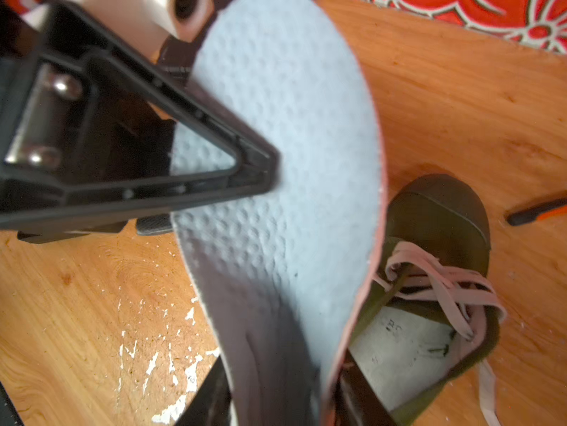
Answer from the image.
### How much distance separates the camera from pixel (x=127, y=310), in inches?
It's 11.3 in away.

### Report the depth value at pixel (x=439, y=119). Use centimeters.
Maybe 31.0 cm.

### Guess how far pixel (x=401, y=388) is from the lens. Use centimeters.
Maybe 21.1 cm.

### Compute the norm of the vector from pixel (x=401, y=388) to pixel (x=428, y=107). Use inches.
Roughly 12.3 in in a straight line.

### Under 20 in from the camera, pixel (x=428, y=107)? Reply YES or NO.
YES

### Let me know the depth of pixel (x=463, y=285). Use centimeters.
Pixel (x=463, y=285) sits about 16.9 cm away.

